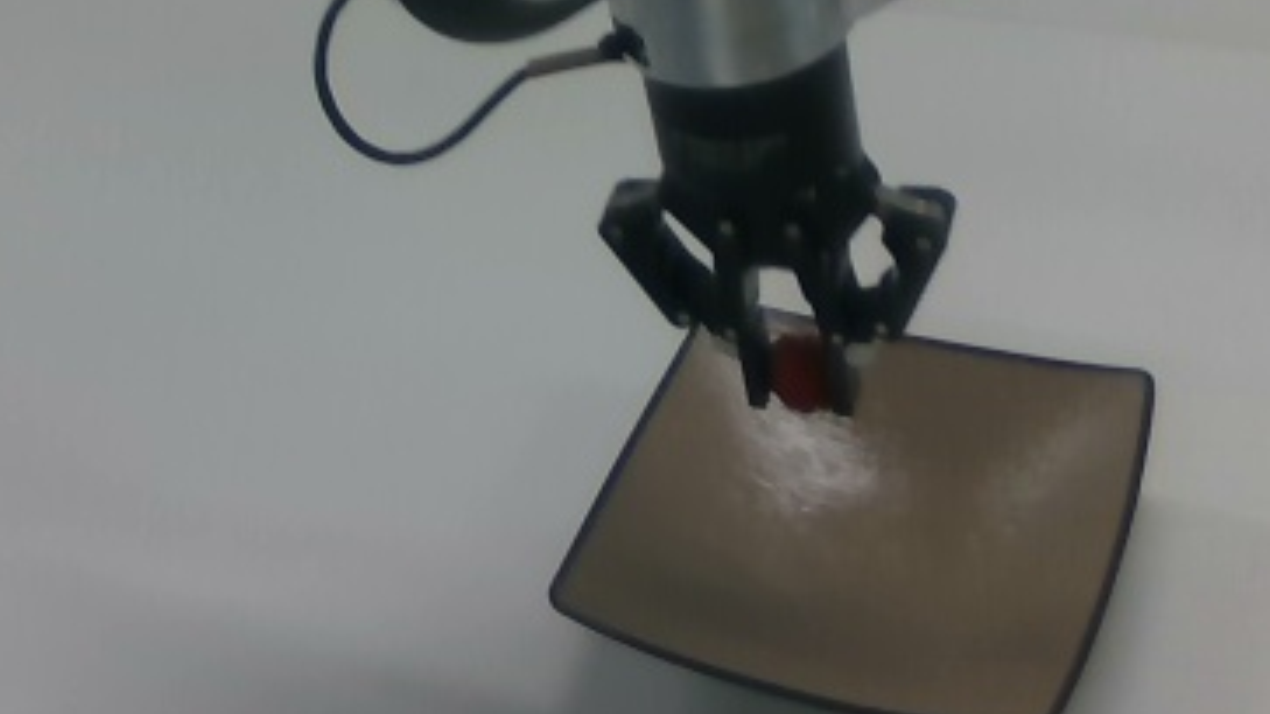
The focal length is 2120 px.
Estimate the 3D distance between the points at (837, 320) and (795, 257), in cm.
3.6
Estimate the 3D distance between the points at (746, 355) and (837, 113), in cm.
13.1
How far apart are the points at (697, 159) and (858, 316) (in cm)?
10.8
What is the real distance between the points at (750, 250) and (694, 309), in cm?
4.2
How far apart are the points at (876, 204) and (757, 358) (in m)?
0.098
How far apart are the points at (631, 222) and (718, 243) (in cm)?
3.9
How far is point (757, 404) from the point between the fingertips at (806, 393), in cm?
2.1
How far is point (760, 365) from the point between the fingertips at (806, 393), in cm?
2.4
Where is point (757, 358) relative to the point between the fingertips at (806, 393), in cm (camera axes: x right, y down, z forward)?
-2.2, -1.6, -1.1
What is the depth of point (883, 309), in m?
0.803
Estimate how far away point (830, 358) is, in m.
0.829
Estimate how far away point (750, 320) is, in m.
0.844
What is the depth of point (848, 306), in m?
0.815
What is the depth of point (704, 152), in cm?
76.0
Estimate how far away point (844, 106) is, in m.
0.763
